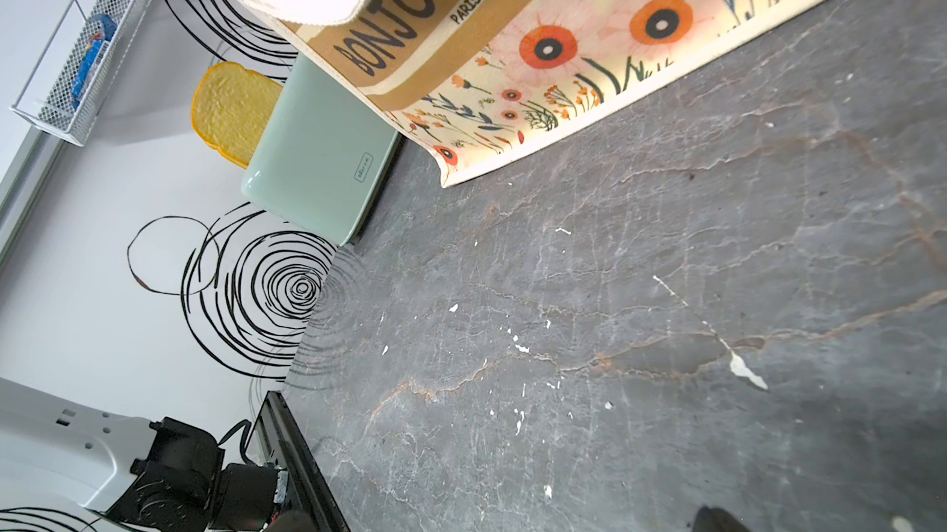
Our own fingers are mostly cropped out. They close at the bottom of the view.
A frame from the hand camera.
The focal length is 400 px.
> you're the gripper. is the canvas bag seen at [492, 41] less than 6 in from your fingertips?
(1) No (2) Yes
(1)
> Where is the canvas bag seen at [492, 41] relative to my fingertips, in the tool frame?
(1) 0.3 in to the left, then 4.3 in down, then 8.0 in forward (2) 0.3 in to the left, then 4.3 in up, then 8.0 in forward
(2)
